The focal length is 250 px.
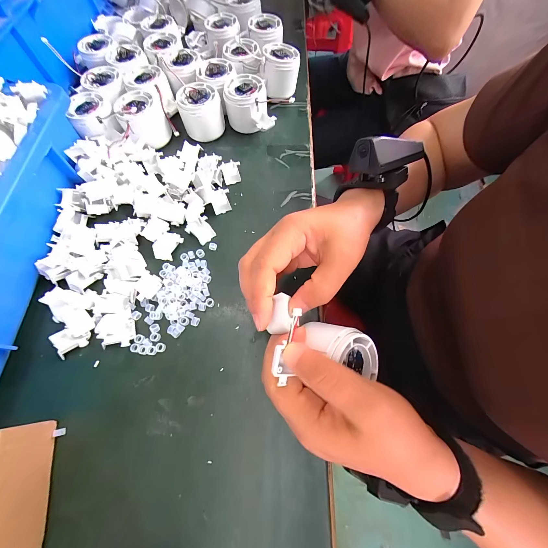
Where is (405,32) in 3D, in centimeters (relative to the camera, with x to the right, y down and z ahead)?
(22.0, -40.4, 41.4)

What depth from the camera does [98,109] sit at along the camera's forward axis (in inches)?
12.51

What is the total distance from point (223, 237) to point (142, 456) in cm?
22.5

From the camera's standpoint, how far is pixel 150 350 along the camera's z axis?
0.247 m

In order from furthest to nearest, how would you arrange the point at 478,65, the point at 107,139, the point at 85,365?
the point at 478,65, the point at 107,139, the point at 85,365

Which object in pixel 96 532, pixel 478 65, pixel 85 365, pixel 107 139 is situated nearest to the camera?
pixel 96 532

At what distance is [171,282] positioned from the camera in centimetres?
26.9

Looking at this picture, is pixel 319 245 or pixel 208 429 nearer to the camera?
pixel 319 245

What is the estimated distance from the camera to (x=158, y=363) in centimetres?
24.3

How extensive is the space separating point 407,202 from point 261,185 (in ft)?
0.606

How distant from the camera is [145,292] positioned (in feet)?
0.849

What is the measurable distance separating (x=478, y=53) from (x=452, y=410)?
1.727 meters

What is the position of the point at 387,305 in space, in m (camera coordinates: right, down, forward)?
(0.166, 0.046, 0.361)

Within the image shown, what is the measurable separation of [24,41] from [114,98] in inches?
5.33

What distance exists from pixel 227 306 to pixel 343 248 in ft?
0.459

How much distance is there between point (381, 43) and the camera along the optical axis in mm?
480

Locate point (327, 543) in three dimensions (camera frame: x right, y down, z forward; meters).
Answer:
(0.040, 0.203, 0.186)

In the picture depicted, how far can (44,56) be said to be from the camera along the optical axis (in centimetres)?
35.7

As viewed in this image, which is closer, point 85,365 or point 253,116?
point 85,365

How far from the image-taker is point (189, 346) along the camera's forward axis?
24.9cm

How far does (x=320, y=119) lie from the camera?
0.742 meters

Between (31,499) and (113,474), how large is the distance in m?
0.055
